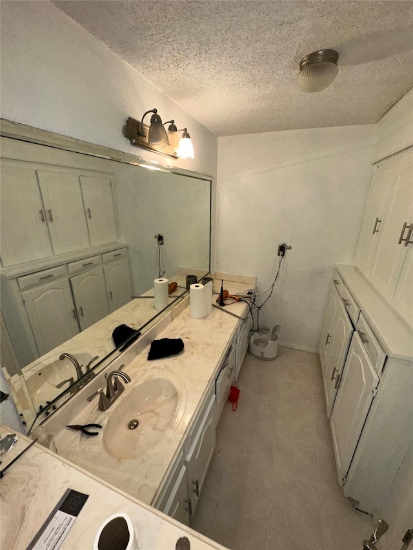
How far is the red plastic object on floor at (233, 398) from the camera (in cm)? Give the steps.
Edge pixels: (237, 387), (232, 410)
Real span ~ 20.6 cm
Apparent span = sqrt((237 - 232)**2 + (410 - 387)**2) = 24 px
Focal length ~ 210 px
Depth = focal length * real span / apparent span = 210 * 20.6 / 24 = 180.2 cm
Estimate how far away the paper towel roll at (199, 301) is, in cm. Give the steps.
Edge pixels: (197, 283), (198, 319)
Real span ~ 27.4 cm
Apparent span = sqrt((198 - 197)**2 + (319 - 283)**2) = 36 px
Depth = focal length * real span / apparent span = 210 * 27.4 / 36 = 159.8 cm
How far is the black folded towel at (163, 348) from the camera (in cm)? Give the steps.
Edge pixels: (147, 353), (184, 346)
Real span ~ 22.0 cm
Apparent span = sqrt((184 - 147)**2 + (353 - 346)**2) = 38 px
Depth = focal length * real span / apparent span = 210 * 22.0 / 38 = 121.6 cm
